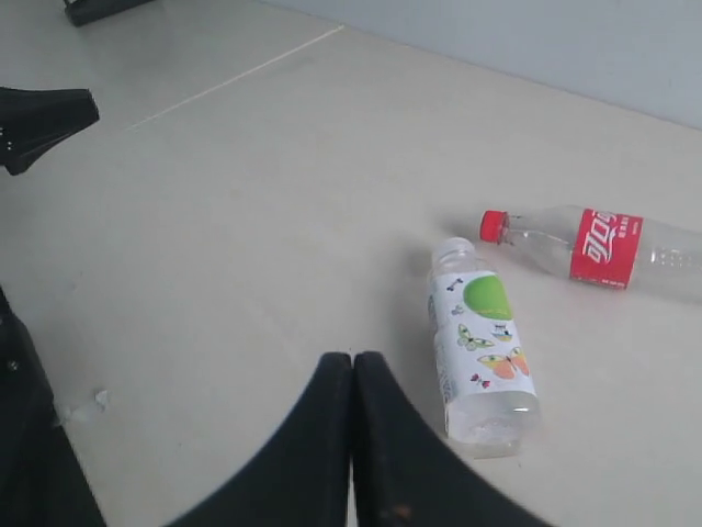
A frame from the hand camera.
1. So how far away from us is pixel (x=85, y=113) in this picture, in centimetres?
about 40.1 cm
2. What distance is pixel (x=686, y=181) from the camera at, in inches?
about 22.2 in
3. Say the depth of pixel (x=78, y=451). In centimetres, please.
about 44.0 cm
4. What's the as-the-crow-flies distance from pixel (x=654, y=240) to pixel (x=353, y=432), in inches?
about 16.6 in
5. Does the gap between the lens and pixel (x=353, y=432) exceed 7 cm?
yes
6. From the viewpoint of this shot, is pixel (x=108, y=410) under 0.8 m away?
yes
